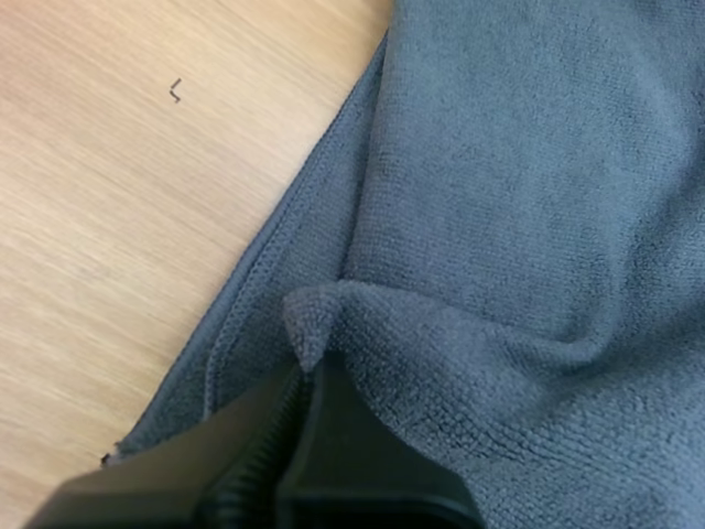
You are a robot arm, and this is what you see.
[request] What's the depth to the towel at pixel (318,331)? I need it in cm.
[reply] roughly 12.1 cm
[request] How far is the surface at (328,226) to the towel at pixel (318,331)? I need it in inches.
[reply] roughly 1.7 in
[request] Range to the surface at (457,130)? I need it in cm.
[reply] roughly 17.0 cm
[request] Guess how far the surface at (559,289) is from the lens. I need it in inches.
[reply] roughly 6.5 in
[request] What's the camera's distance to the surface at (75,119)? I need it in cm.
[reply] roughly 13.5 cm
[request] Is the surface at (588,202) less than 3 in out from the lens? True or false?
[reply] false
